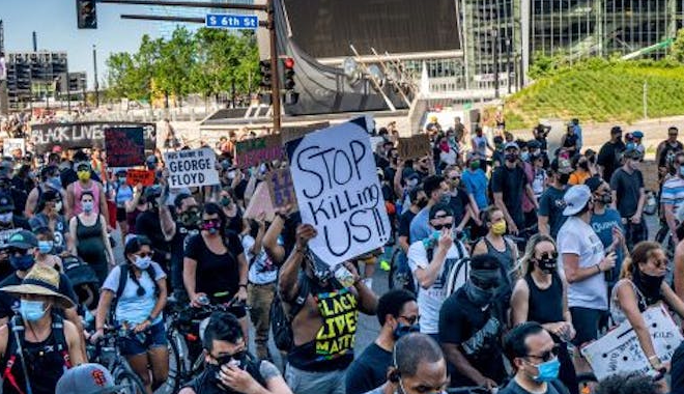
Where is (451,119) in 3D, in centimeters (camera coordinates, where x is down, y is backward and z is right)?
(-388, -4865, 550)

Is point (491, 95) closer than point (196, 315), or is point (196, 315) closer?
point (196, 315)

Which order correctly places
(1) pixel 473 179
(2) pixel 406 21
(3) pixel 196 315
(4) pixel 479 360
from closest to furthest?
(4) pixel 479 360, (3) pixel 196 315, (1) pixel 473 179, (2) pixel 406 21

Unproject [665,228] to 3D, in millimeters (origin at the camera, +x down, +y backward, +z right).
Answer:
(450, -13331, 4543)

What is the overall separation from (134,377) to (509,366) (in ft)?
10.4

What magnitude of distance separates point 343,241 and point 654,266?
222 cm

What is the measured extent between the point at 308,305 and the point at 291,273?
29 cm

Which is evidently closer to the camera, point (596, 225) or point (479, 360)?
point (479, 360)

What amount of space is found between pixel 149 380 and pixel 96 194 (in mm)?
4634

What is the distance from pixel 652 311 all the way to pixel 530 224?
8.92 m

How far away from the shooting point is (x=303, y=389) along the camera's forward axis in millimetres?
6026

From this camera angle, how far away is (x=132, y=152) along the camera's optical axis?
2093 cm

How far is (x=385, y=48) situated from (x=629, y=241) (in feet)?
184

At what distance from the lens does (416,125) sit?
48.3 meters

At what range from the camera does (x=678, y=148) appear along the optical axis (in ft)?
46.6

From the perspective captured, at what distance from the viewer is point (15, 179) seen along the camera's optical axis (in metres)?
19.7

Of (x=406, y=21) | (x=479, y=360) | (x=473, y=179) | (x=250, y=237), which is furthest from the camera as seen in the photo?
(x=406, y=21)

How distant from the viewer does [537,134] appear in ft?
72.7

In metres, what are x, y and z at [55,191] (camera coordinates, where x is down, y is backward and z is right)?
(-0.09, -13.86, -3.86)

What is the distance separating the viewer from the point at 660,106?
182 feet

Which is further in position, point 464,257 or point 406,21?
point 406,21

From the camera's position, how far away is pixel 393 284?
1249cm

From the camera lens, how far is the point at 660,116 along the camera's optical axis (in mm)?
53876
